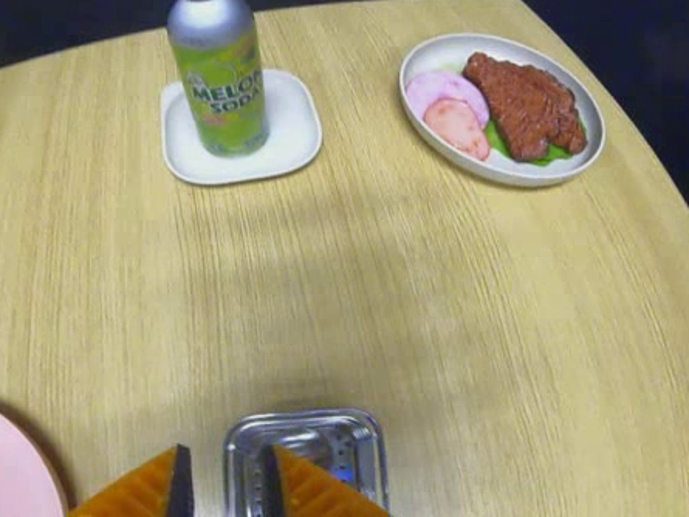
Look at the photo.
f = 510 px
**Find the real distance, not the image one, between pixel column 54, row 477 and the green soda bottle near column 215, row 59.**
About 33.5 centimetres.

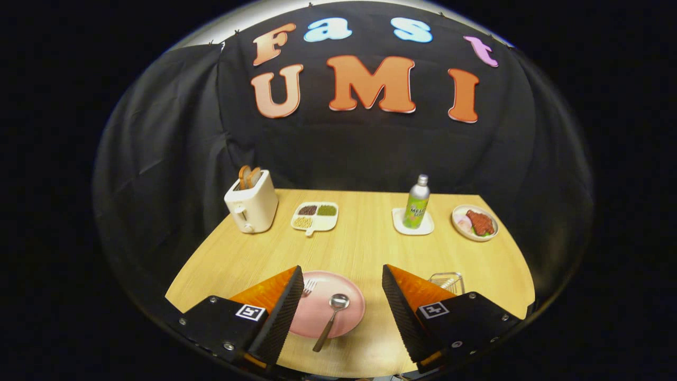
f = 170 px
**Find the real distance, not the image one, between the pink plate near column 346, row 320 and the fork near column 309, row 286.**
About 12.9 centimetres.

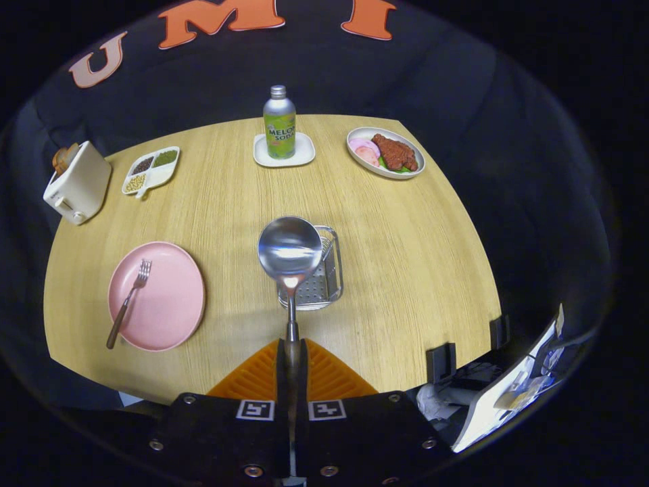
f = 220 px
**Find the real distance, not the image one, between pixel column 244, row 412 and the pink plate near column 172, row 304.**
About 31.1 centimetres.

